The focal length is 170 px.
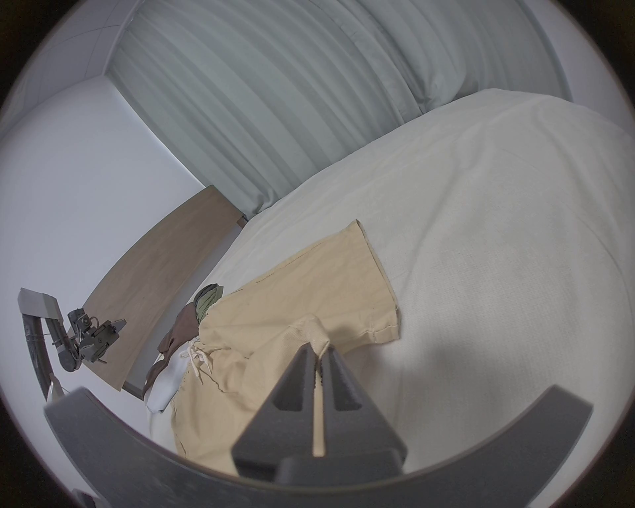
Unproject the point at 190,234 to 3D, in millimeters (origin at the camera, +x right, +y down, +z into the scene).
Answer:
(-868, -146, 1021)

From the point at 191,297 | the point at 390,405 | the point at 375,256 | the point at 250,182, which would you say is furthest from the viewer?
the point at 250,182

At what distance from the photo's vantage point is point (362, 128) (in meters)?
0.85

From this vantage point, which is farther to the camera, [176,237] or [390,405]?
[176,237]

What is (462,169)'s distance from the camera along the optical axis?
0.717 feet

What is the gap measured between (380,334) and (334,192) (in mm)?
488

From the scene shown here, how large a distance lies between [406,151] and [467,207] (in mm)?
364

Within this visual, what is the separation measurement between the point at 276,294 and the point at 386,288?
18.3 cm

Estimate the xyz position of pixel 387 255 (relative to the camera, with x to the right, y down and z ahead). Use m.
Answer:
(0.090, 0.000, 0.207)

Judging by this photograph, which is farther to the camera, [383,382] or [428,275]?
[428,275]

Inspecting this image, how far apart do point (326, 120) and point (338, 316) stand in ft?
3.59

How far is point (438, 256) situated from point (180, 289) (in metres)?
1.20

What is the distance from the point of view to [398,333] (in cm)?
13.3

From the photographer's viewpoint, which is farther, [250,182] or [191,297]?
[250,182]

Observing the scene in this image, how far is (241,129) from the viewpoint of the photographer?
0.94 meters

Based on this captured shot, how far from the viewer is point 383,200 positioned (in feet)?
1.02

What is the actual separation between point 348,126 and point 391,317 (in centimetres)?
107.1

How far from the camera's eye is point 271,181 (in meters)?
1.19

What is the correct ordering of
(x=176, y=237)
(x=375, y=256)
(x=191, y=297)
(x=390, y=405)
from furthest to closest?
(x=176, y=237), (x=191, y=297), (x=375, y=256), (x=390, y=405)

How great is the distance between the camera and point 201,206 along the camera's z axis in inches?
44.98

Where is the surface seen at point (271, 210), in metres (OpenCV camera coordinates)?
(-0.295, -0.294, 1.097)

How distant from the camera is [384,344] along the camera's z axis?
0.14 m

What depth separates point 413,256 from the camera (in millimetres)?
178
